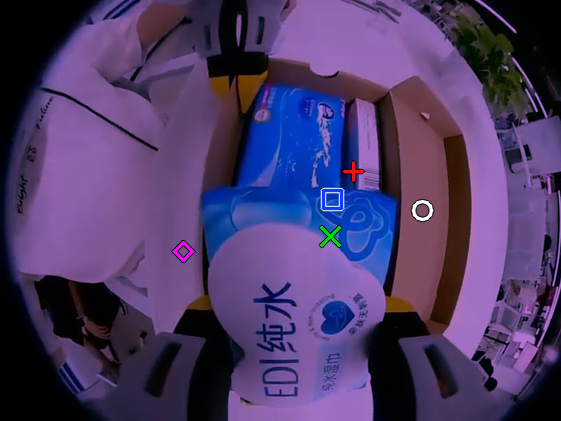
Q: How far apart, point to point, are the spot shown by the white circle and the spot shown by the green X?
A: 15cm.
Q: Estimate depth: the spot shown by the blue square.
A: 8cm.
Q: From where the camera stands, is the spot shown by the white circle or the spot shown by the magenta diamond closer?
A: The spot shown by the white circle.
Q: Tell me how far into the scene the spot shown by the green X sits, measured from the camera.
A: 7cm.
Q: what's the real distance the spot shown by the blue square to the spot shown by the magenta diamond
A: 20cm.
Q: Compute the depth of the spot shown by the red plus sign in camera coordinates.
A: 17cm.
